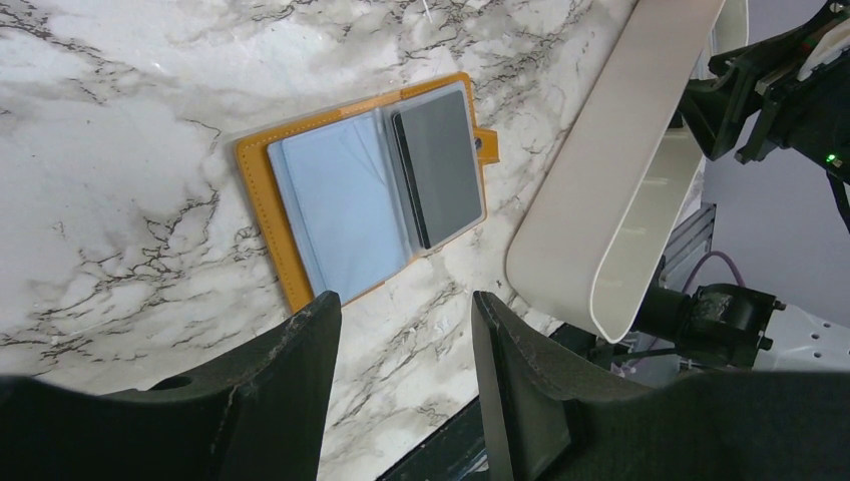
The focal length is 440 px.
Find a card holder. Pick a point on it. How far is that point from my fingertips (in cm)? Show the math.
Where the fingertips would meet: pixel (408, 300), depth ≈ 14.9 cm
Card holder: pixel (332, 192), depth ≈ 22.1 cm
Forward = object depth - fingertip depth = 22.1 - 14.9 = 7.2 cm
Right of the fingertips ≈ -4.2 cm
Down from the fingertips ≈ -4.6 cm
Distance = sqrt(forward^2 + right^2 + down^2) = sqrt(7.2^2 + (-4.2)^2 + (-4.6)^2) = 9.5 cm
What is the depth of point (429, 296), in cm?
30.3
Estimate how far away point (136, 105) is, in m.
0.165
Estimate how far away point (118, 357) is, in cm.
17.9
